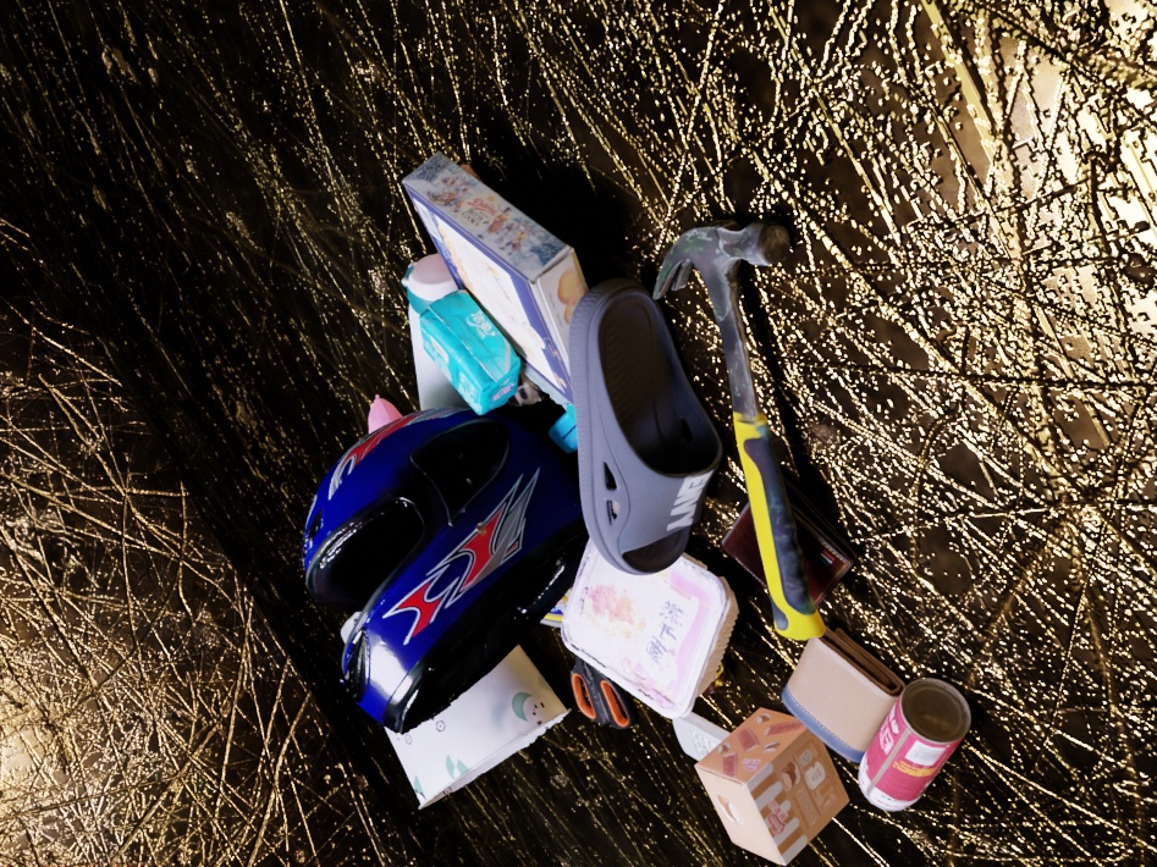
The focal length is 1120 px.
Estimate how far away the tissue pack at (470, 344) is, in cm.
101.5
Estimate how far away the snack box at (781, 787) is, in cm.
103.8
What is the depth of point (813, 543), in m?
0.890
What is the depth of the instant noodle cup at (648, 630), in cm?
103.5
